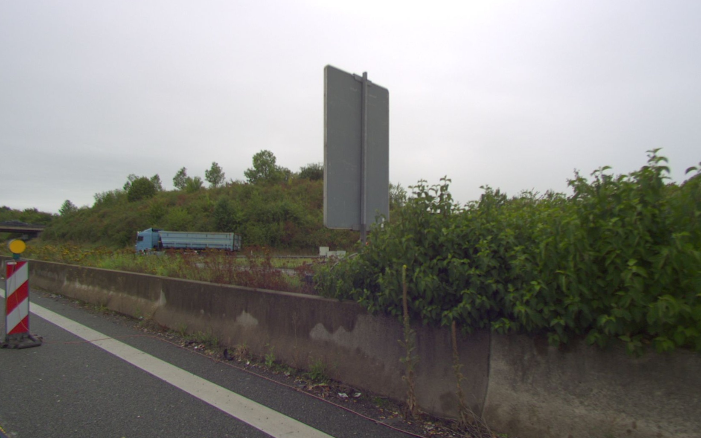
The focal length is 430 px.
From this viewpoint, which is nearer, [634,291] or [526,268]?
[634,291]

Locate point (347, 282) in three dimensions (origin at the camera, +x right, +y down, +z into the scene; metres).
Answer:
(-0.03, 0.69, 4.68)

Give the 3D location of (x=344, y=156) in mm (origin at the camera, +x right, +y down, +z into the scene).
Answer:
(-81, -770, 5425)

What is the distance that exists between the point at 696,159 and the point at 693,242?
52 cm

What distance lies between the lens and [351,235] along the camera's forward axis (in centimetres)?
6823

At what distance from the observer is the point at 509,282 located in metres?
3.15

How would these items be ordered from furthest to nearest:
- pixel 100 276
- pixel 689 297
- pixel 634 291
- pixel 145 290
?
pixel 100 276 → pixel 145 290 → pixel 634 291 → pixel 689 297

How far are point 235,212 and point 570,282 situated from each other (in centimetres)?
6544

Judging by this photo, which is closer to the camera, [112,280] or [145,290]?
[145,290]

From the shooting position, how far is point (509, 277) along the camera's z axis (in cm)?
323

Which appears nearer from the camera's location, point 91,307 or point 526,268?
point 526,268

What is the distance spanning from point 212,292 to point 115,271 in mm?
4040

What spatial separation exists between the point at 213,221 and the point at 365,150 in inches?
2440

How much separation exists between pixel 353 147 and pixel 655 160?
3395 mm

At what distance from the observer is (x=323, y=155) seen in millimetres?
5180

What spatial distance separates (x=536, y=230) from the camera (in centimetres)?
348

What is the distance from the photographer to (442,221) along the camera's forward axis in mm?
3752

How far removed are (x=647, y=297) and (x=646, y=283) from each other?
136mm

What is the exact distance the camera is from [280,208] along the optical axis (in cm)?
6733

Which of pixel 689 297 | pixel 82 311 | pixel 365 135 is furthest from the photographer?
pixel 82 311

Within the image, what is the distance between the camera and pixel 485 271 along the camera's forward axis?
3377 mm

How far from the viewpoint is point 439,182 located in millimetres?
4051

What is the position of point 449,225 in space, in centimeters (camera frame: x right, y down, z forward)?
(85, 5, 368)
